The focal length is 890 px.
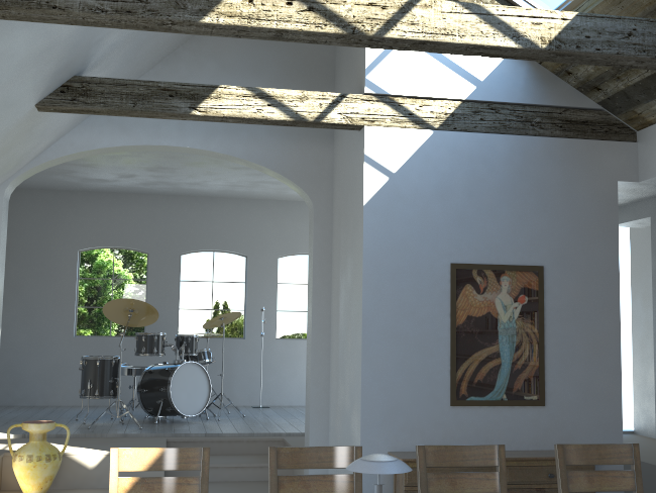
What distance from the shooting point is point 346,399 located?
274 inches

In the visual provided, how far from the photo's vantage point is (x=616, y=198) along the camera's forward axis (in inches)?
273

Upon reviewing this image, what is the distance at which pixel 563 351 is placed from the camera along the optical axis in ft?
22.2

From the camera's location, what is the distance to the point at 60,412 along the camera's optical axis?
11.2 meters

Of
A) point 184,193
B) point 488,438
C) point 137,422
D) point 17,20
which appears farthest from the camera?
point 184,193

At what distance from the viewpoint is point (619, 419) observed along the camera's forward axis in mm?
6787

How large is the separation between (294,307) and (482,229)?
259 inches

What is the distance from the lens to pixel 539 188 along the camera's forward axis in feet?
22.4

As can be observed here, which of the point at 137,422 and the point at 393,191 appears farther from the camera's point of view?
the point at 137,422

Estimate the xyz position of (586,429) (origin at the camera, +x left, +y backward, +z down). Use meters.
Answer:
(-1.95, -6.73, 1.38)

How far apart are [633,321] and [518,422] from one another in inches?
161

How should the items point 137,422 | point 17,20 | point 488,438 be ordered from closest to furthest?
point 17,20
point 488,438
point 137,422

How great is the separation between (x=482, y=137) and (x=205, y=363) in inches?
221

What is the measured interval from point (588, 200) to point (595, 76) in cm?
96

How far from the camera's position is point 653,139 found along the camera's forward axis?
6796mm

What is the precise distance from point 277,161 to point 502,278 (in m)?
2.28

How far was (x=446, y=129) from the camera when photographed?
6774mm

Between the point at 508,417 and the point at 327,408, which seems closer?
the point at 508,417

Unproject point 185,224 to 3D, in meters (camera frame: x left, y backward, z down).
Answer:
(2.03, -12.74, -0.31)

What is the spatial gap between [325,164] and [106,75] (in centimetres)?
204

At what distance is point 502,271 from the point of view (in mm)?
6726

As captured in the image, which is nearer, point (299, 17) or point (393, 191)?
point (299, 17)

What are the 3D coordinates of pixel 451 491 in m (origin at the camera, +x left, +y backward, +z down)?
(-0.62, -4.50, 1.23)
